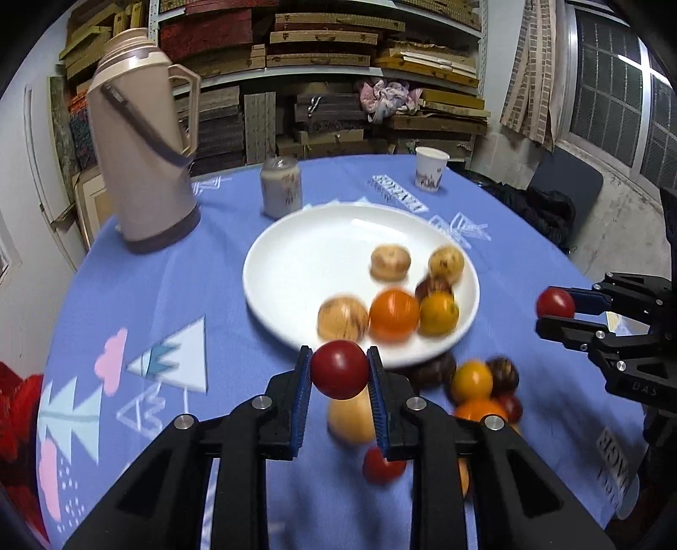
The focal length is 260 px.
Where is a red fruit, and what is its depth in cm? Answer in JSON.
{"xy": [339, 370], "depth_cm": 10.7}
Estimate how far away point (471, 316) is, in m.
0.22
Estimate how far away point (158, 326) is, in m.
0.24
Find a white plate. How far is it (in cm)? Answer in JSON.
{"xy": [295, 270], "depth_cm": 30.0}
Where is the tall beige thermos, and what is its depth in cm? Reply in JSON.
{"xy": [141, 152], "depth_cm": 24.5}
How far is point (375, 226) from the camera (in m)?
0.36
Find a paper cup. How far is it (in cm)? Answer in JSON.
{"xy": [431, 169], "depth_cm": 46.5}
